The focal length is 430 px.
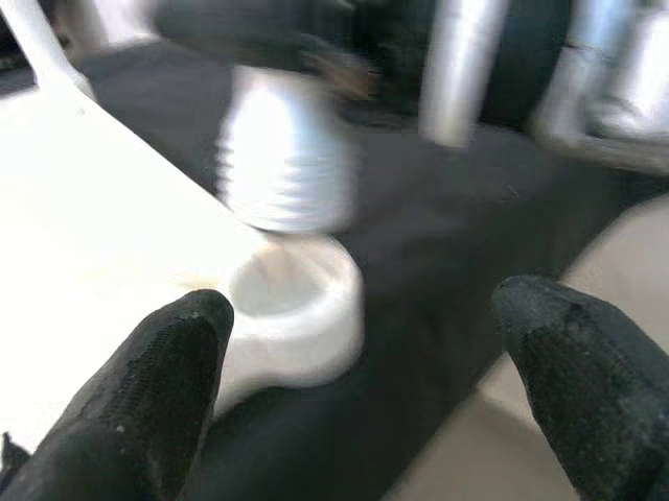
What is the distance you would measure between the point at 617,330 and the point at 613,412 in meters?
0.013

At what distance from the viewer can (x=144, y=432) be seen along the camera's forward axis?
2.43 inches

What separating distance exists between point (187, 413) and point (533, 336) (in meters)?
0.065

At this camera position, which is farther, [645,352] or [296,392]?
[296,392]

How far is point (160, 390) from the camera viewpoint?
67mm

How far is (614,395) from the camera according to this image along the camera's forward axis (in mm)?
63

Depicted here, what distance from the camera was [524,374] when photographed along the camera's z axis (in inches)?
3.43

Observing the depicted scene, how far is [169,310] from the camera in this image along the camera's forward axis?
82 mm

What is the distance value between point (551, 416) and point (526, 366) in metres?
0.010

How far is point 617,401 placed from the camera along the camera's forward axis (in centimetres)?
6.3

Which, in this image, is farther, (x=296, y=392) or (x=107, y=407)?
(x=296, y=392)

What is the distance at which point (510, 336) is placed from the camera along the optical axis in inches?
3.56

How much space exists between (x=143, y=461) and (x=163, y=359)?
0.053ft

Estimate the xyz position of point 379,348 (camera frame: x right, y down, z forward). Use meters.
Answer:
(0.022, 0.052, 0.225)

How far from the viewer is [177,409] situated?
70mm

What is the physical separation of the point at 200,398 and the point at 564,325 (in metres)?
0.067

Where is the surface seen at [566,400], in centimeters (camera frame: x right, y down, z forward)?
(4.0, 2.6, 7.4)

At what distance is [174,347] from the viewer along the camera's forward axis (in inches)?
2.92

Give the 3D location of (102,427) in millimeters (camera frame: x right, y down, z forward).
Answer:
(-32, 24, 58)
